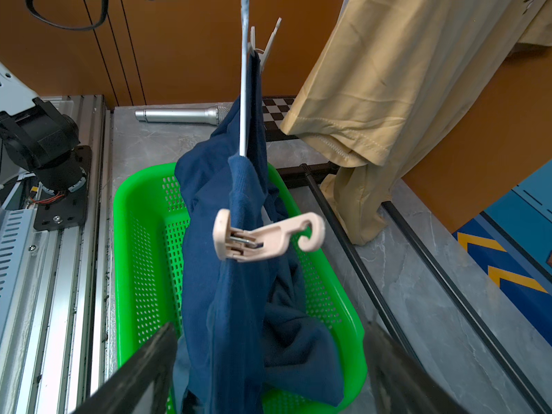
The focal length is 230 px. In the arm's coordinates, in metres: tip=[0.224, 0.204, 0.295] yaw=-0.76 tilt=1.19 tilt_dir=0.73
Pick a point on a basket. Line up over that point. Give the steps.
Basket: at (151, 217)
Where the gripper would land: (230, 394)
Offset right in the image ≈ -0.167 m
Offset up in the image ≈ 0.224 m
Image right, in the arm's axes = (cos(yaw), sin(yaw)) = (cos(-0.76), sin(-0.76)) = (0.725, -0.689)
Image up, in the arm's axes = (-sin(yaw), cos(yaw)) = (0.689, 0.725)
Move = offset right × image right + offset up × image up = -0.167 × (0.725, -0.689) + 0.224 × (0.689, 0.725) = (0.033, 0.277) m
New position = tip + move = (0.224, 0.204) + (0.033, 0.277) = (0.257, 0.481) m
Length of the move = √(0.033² + 0.277²) = 0.279 m
Already lined up (within 0.02 m)? 0.279 ≥ 0.02, so no
